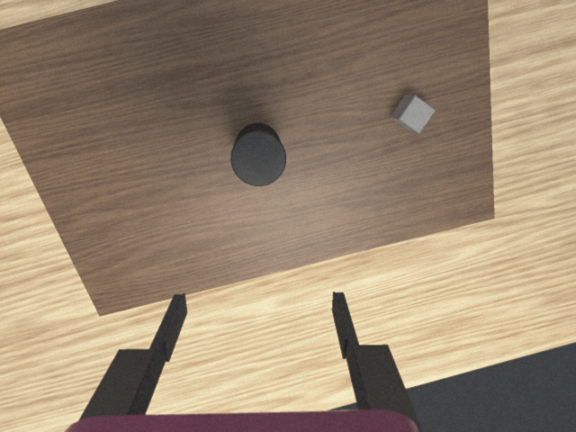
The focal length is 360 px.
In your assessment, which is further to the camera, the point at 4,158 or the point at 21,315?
the point at 21,315

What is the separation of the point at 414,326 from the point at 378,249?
0.106 m

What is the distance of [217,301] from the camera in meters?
0.362

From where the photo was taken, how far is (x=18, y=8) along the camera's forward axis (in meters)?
0.266

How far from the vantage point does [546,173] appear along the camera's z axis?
0.346m

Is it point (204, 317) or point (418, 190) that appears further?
point (204, 317)

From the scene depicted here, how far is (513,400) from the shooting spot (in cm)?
174.8

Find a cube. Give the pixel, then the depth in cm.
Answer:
(412, 113), 29.3 cm

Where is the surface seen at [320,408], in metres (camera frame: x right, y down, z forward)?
(0.039, 0.225, 0.421)

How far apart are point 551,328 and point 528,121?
24.4cm

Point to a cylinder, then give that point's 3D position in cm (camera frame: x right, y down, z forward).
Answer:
(258, 155), at (-2.1, -4.3, 25.2)

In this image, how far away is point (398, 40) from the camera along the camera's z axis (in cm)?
29.4

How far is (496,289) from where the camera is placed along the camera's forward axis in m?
0.386

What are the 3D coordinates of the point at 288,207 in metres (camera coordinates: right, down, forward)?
(0.000, -0.008, 0.335)

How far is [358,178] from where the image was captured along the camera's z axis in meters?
0.331

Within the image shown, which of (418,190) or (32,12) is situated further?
(418,190)

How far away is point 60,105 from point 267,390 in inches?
13.68

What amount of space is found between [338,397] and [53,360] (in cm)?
31.0

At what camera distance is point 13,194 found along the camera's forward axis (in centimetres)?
31.1
